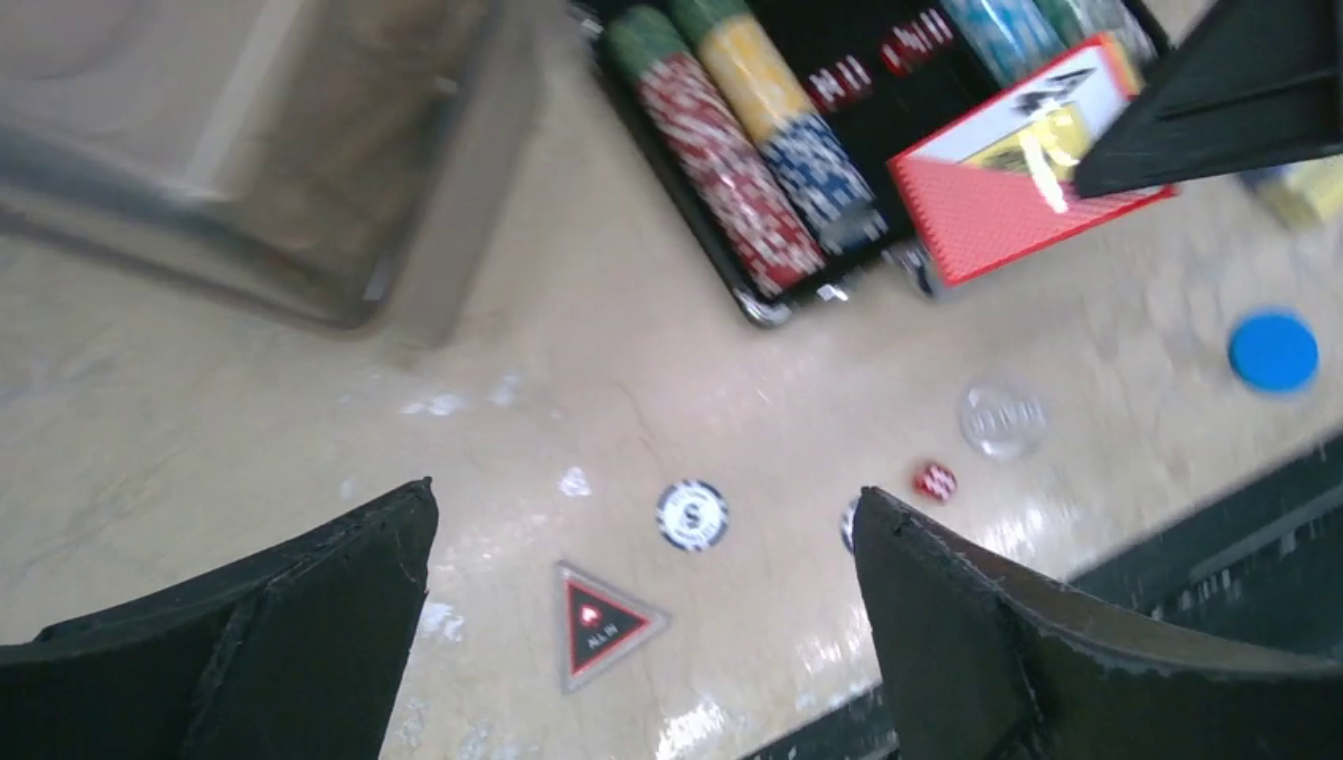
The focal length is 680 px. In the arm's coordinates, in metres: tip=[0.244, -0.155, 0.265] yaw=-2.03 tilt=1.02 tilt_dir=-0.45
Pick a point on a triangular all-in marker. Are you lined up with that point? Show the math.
Triangular all-in marker: pixel (613, 624)
Where the gripper would land if lowered straight down: (670, 502)
Error right in the picture: about -0.031 m
Error up in the picture: about -0.066 m
Picture right, in the arm's axes = (cos(yaw), sin(yaw)) = (cos(-2.03), sin(-2.03)) = (-0.443, -0.896)
Picture up, in the arm's axes = (-sin(yaw), cos(yaw)) = (0.896, -0.443)
Move = error right * picture right + error up * picture up = -0.031 * (-0.443, -0.896) + (-0.066) * (0.896, -0.443) = (-0.045, 0.057) m
Goal = tip + move = (0.244, -0.155) + (-0.045, 0.057) = (0.199, -0.098) m
Length of the move = sqrt((-0.045)^2 + 0.057^2) = 0.073 m
Lined up (within 0.02 m)? 0.073 >= 0.02, so no
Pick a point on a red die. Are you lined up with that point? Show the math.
Red die: pixel (935, 482)
Where the gripper would land if lowered straight down: (670, 502)
Error right in the picture: about 0.150 m
Error up in the picture: about 0.013 m
Picture right, in the arm's axes = (cos(yaw), sin(yaw)) = (cos(-2.03), sin(-2.03)) = (-0.443, -0.896)
Picture up, in the arm's axes = (-sin(yaw), cos(yaw)) = (0.896, -0.443)
Move = error right * picture right + error up * picture up = 0.150 * (-0.443, -0.896) + 0.013 * (0.896, -0.443) = (-0.055, -0.140) m
Goal = tip + move = (0.244, -0.155) + (-0.055, -0.140) = (0.189, -0.295) m
Length of the move = sqrt((-0.055)^2 + (-0.140)^2) = 0.150 m
Lined up (within 0.02 m)? 0.150 >= 0.02, so no
